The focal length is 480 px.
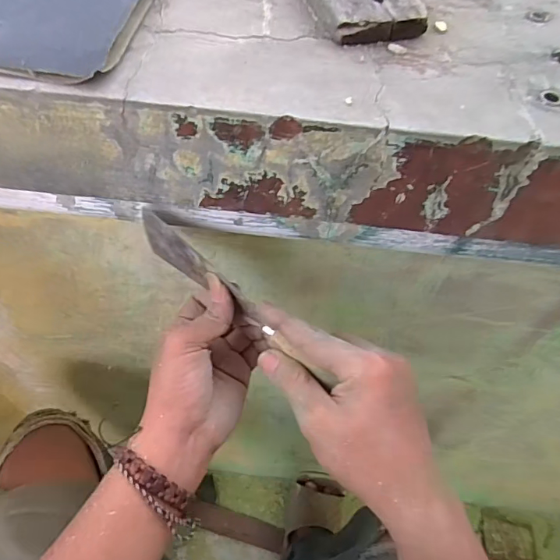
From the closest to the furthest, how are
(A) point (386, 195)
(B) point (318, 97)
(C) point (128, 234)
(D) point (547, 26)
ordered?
(B) point (318, 97) → (A) point (386, 195) → (D) point (547, 26) → (C) point (128, 234)

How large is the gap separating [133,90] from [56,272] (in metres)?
0.261

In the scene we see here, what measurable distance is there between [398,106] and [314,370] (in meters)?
0.160

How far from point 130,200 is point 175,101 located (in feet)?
0.269

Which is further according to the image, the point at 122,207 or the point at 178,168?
the point at 122,207

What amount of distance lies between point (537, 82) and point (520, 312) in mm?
226

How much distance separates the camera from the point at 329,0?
12.03 inches

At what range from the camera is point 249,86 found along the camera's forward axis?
0.886 ft

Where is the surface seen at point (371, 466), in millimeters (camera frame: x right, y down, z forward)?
(48, 99, 256)

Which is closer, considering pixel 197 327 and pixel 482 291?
pixel 197 327

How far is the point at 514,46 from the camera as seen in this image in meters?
0.321

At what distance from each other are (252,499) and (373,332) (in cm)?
65.4

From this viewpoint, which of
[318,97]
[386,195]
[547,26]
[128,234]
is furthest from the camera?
[128,234]

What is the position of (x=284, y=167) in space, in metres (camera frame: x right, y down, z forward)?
(0.001, -0.066, 0.284)

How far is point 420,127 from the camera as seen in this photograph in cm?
26.2

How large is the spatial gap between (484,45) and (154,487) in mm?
343

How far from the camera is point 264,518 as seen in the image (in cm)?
97.4

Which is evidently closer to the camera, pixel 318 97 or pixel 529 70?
pixel 318 97

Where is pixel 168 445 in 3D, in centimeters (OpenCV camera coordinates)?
(-7.1, 10.5, 29.2)

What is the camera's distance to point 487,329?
1.648 ft

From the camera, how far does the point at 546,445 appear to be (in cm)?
72.7

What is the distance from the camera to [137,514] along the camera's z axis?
279 millimetres

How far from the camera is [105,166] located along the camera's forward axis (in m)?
0.289
